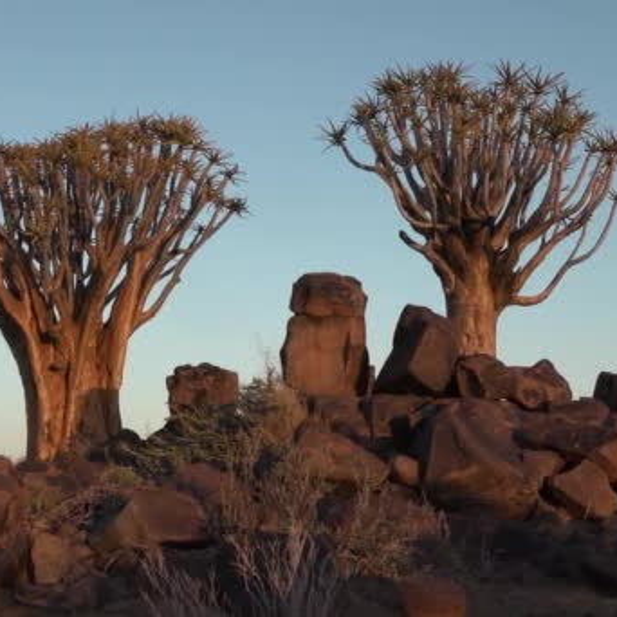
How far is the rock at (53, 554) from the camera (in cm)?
900.0
